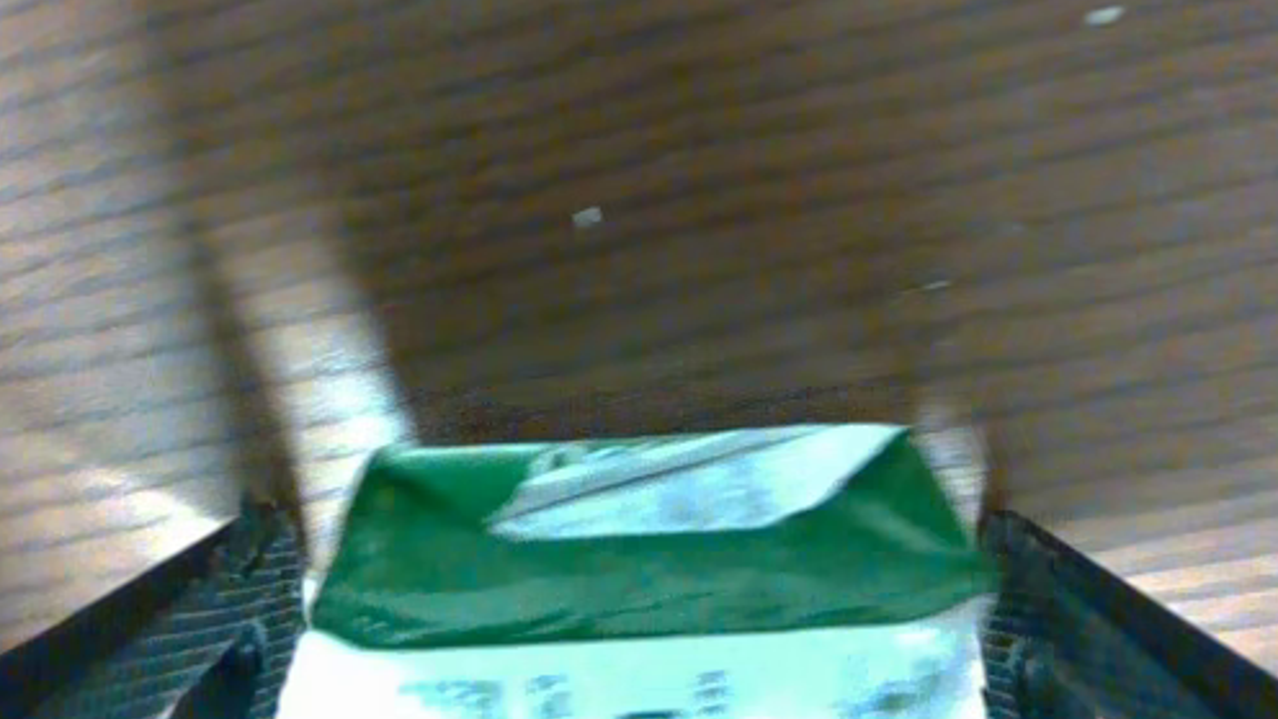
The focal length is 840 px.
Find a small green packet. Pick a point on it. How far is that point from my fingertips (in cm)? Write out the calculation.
Where the fingertips would meet: at (632, 576), depth ≈ 9.5 cm
Small green packet: at (720, 583), depth ≈ 7.9 cm
Forward = object depth - fingertip depth = 7.9 - 9.5 = -1.6 cm
Right of the fingertips ≈ 0.8 cm
Down from the fingertips ≈ -0.5 cm
Distance = √(forward² + right² + down²) = √((-1.6)² + 0.8² + (-0.5)²) = 1.9 cm
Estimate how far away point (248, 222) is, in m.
0.082
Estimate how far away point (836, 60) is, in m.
0.075
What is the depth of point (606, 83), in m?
0.076
